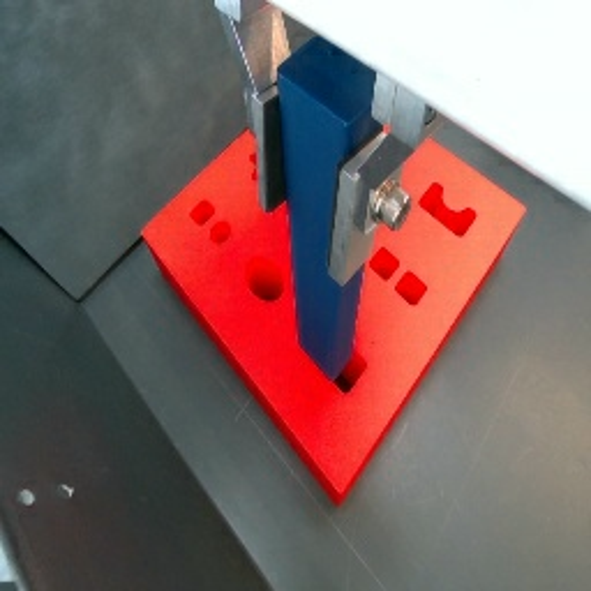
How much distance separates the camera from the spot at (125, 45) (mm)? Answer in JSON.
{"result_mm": 349}
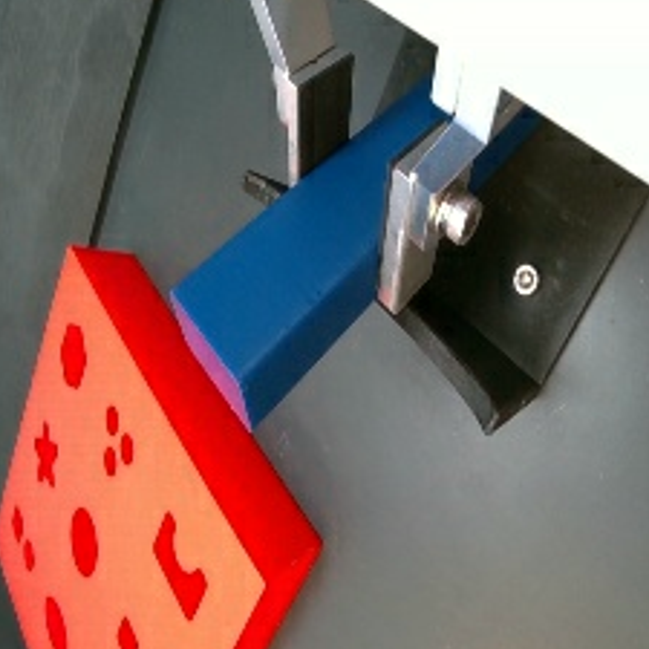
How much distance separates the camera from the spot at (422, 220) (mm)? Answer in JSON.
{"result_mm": 115}
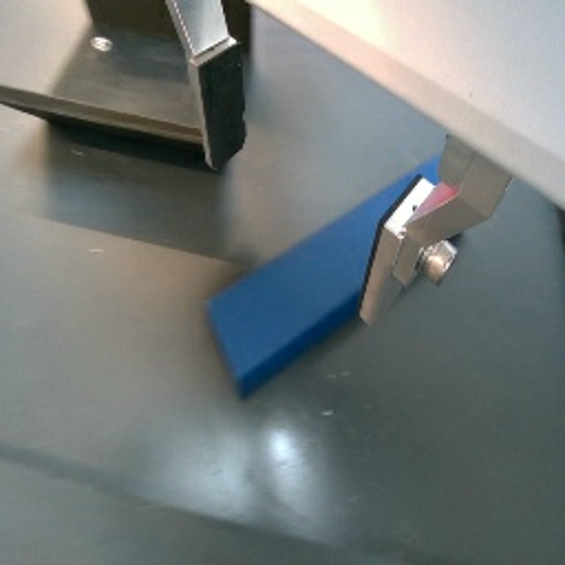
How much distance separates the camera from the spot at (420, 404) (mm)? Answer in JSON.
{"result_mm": 161}
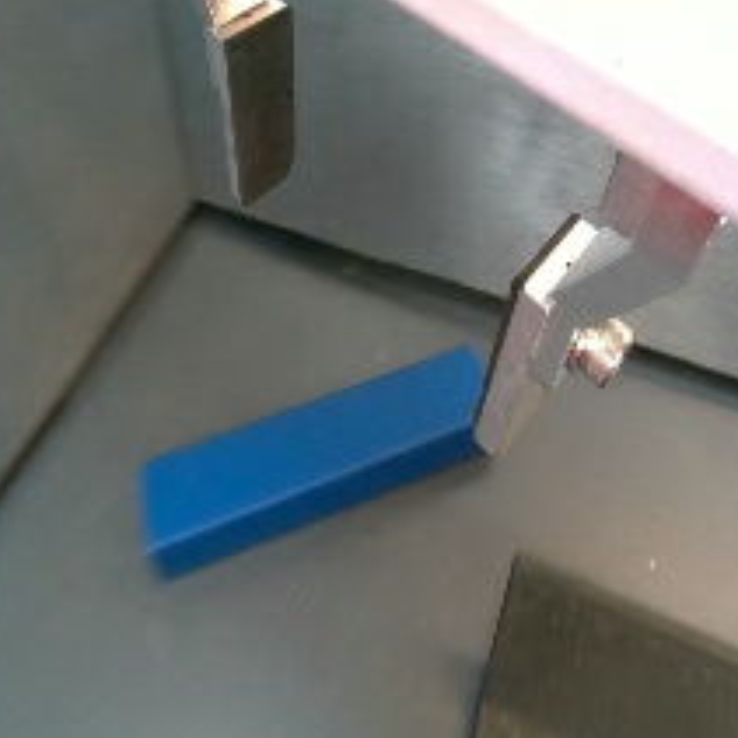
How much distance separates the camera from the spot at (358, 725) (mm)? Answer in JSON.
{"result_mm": 187}
